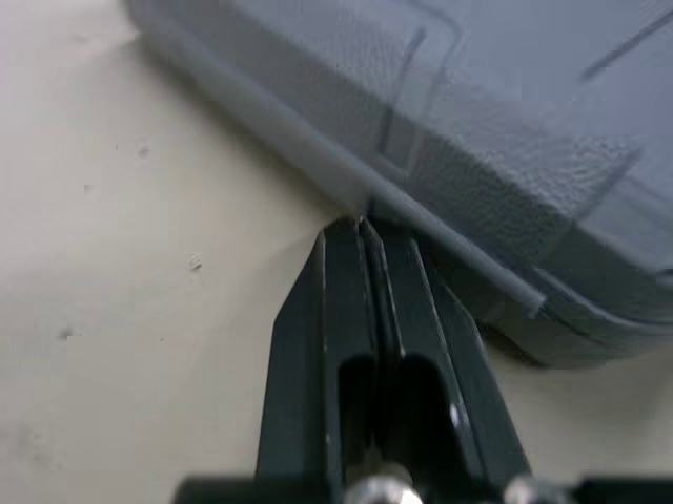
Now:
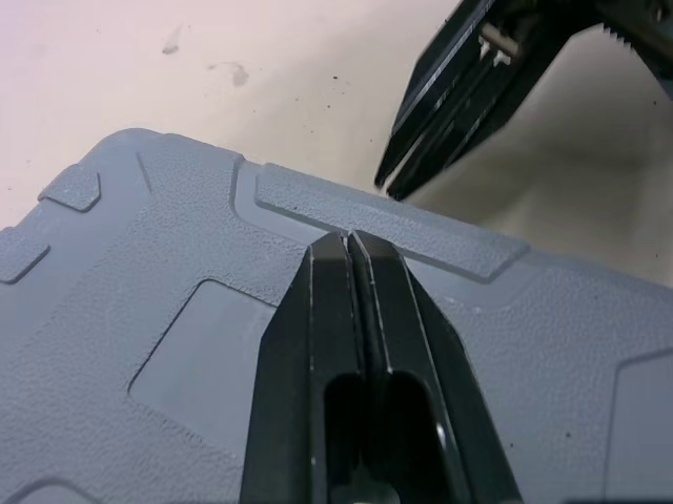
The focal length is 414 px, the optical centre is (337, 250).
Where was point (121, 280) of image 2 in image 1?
out of view
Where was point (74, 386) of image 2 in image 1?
out of view
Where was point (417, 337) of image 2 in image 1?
on the gripper
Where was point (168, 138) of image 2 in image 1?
out of view
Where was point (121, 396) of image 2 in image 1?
out of view
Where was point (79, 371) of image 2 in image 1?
out of view
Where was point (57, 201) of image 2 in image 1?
out of view
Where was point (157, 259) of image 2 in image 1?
out of view
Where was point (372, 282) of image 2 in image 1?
on the gripper
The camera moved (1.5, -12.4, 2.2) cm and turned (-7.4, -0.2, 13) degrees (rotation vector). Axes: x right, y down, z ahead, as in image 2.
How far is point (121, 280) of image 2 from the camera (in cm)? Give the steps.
In image 1: out of view, so can't triangulate
Depth by eye ≈ 10.6 cm
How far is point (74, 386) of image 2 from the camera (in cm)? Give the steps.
In image 1: out of view, so can't triangulate
Depth by eye ≈ 8.9 cm
